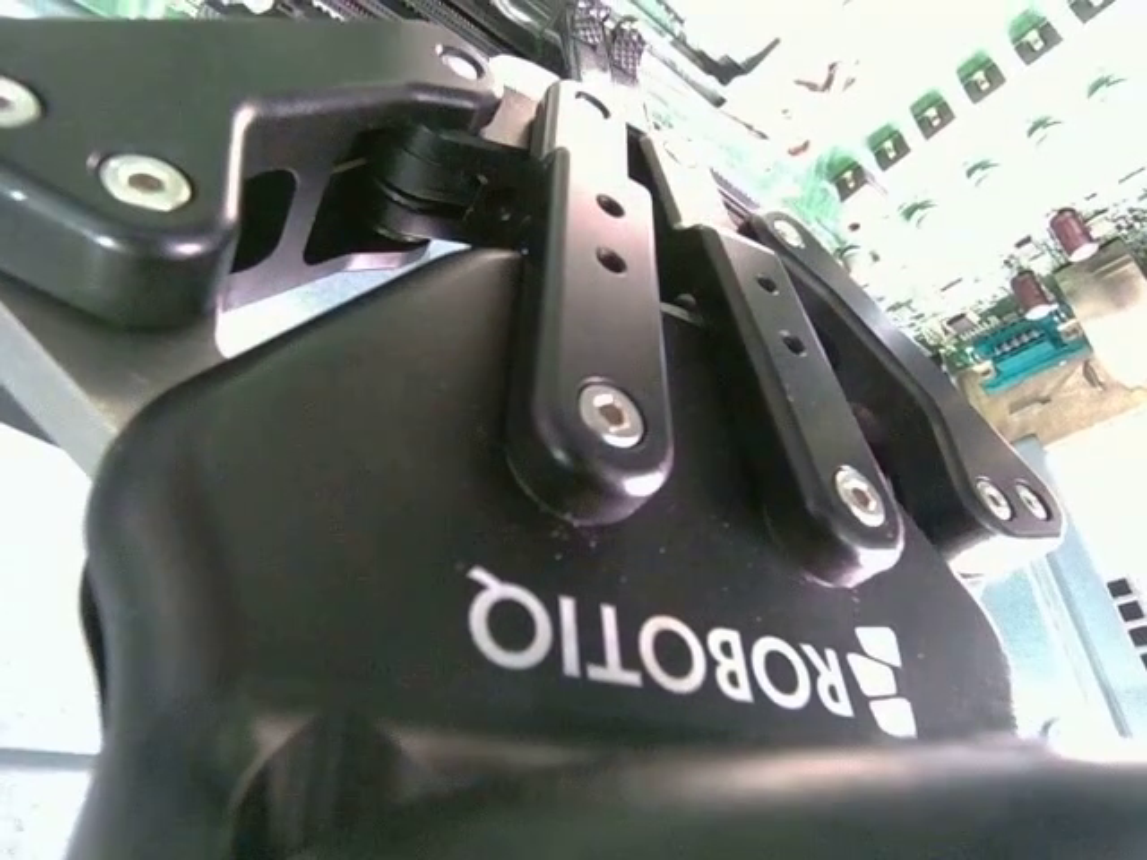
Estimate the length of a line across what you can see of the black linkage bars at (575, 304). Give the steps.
Actual span ≈ 1.8 cm
Opposite edges: (518, 304), (658, 304)
Span in pixels = 658 - 518 = 140 px
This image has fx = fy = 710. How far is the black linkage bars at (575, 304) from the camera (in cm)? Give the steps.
Distance = focal length × actual span / span in pixels = 710 × 1.8 / 140 = 9.1 cm
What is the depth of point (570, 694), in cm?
6.0
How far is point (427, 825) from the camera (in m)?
0.049
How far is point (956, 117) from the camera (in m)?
0.147
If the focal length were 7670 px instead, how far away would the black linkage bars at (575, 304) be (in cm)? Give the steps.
Distance = focal length × actual span / span in pixels = 7670 × 1.8 / 140 = 98.6 cm
